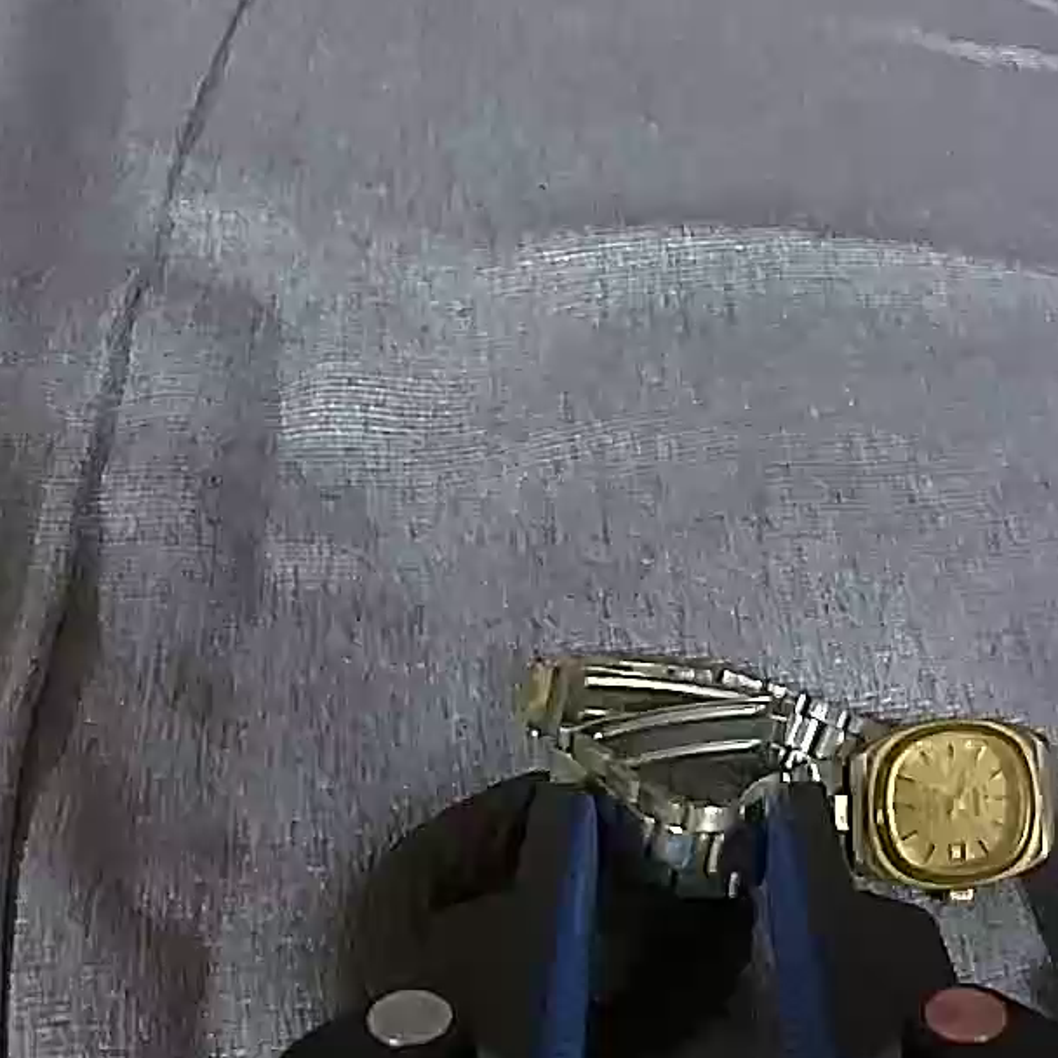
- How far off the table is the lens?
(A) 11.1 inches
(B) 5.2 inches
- (B)
